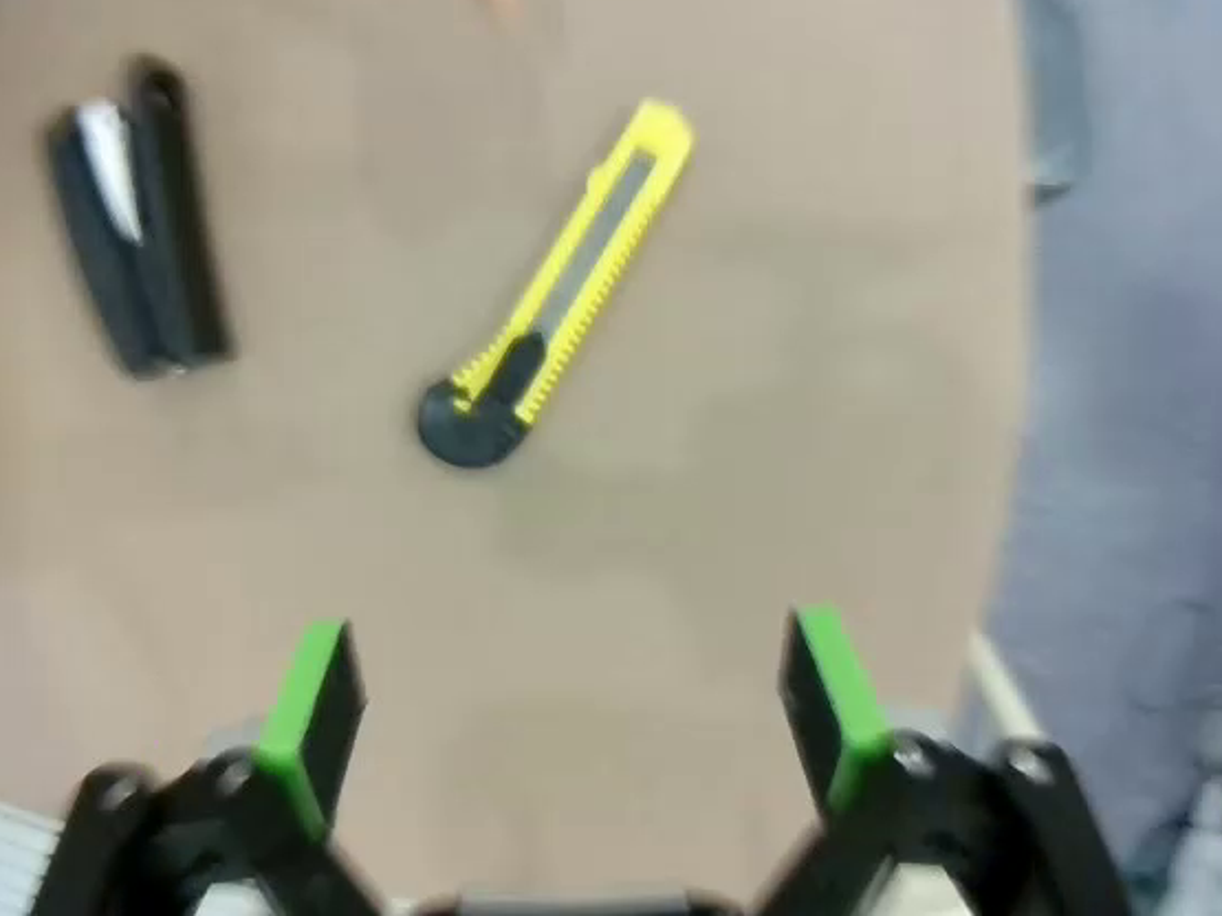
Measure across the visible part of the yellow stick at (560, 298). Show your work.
Actual span ≈ 14.7 cm
Edges: (441, 459), (690, 126)
Span in pixels = √((690 − 441)² + (459 − 126)²) = 416 px
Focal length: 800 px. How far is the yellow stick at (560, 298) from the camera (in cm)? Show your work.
Distance = focal length × actual span ÷ span in pixels = 800 × 14.7 ÷ 416 = 28.3 cm
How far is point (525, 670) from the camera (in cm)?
29.6
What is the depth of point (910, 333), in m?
0.283
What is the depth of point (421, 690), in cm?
29.7
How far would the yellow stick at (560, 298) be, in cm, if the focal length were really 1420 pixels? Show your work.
Distance = focal length × actual span ÷ span in pixels = 1420 × 14.7 ÷ 416 = 50.2 cm
